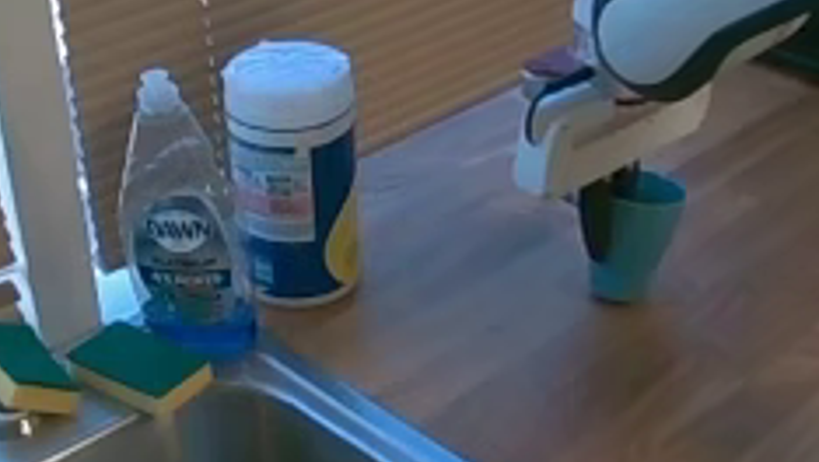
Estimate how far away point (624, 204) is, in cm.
116.8
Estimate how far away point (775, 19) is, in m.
0.861
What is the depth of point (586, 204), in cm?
116.1
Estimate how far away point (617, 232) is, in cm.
118.0
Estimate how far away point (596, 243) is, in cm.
117.7
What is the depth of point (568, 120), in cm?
105.4
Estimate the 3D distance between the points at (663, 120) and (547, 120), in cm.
13.4
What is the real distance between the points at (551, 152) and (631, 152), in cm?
10.1
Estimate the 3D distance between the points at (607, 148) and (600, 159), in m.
0.010
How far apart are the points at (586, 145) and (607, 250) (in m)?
0.132
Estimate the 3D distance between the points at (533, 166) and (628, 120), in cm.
9.6
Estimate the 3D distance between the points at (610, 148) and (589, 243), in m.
0.110
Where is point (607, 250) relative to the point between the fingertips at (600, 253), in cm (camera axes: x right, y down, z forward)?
0.4, -0.3, -1.6
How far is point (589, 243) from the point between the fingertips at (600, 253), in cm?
1.8
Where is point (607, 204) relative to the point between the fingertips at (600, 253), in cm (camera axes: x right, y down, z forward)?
-0.1, -4.1, -4.6
